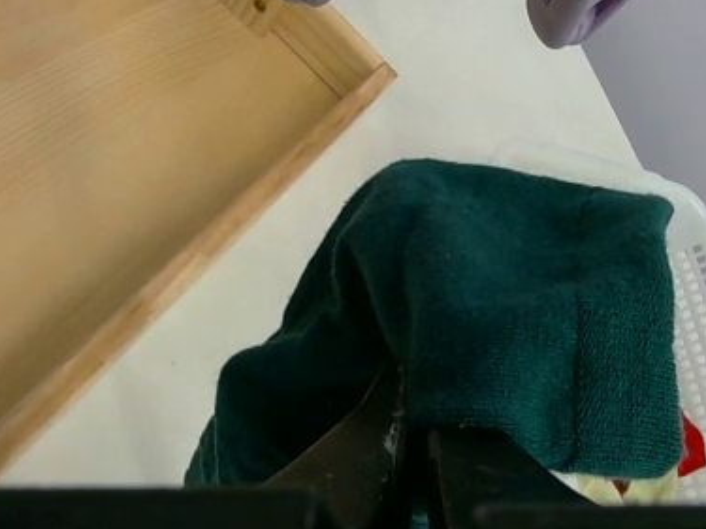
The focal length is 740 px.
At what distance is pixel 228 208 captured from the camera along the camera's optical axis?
452 millimetres

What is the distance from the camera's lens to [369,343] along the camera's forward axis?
0.139 m

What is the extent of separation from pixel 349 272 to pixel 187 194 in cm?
35.9

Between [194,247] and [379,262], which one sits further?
[194,247]

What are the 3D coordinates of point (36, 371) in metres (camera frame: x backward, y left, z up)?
(-0.393, 0.161, -0.055)

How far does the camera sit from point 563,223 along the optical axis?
134mm

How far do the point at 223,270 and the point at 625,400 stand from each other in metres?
0.399

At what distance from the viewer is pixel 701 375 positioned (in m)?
0.606

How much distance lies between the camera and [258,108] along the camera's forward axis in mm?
545

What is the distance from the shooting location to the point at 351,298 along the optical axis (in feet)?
0.468

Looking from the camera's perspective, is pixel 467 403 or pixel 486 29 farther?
pixel 486 29

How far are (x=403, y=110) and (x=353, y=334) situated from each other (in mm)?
523

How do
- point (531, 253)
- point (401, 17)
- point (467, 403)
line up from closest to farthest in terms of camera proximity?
point (467, 403)
point (531, 253)
point (401, 17)

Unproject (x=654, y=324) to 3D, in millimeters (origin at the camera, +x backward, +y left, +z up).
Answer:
(-108, -46, -9)

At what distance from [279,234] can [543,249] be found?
398 millimetres

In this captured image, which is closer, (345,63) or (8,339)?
(8,339)

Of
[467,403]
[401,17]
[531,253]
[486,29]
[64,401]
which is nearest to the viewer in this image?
[467,403]

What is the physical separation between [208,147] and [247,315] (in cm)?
11.9

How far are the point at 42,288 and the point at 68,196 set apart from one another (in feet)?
0.198

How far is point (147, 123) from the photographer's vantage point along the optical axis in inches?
19.36

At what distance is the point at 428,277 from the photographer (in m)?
0.119

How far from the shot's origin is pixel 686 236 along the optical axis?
2.082 feet

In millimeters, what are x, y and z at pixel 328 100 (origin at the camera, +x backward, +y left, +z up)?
(-583, 18, 128)
